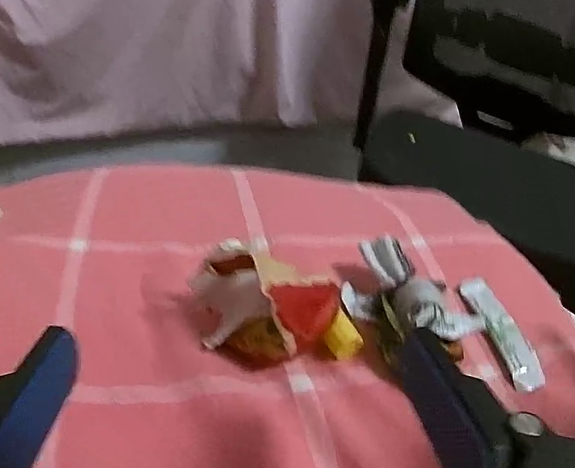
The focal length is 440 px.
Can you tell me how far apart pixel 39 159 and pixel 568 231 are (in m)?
1.098

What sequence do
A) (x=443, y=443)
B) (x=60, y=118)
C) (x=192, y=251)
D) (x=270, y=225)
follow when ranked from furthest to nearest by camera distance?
(x=60, y=118)
(x=270, y=225)
(x=192, y=251)
(x=443, y=443)

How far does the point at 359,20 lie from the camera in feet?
2.989

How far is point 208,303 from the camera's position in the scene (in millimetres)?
206

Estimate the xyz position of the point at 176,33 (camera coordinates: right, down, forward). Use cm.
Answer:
(-23.3, -43.4, 85.6)

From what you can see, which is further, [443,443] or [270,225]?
[270,225]

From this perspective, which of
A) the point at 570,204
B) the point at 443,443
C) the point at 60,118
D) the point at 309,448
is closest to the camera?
the point at 443,443

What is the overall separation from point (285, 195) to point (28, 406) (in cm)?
25.0

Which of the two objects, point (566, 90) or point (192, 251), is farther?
point (566, 90)

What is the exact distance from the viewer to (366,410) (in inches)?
6.70

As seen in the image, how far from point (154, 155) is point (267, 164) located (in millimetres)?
283

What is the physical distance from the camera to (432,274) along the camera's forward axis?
259 millimetres

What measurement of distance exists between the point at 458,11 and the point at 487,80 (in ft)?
0.475

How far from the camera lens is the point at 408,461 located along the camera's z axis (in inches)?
5.88

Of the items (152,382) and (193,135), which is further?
(193,135)

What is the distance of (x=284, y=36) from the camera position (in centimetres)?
86.2

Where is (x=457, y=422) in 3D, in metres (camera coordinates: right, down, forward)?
(0.034, 0.037, 0.076)

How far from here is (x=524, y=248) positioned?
1.413 ft

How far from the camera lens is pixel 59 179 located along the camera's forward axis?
0.976ft

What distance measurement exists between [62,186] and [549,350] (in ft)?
1.122

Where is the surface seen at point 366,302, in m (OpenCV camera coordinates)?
(0.041, 0.035, 0.221)

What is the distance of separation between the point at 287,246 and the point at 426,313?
0.338 ft

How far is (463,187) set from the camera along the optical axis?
488mm
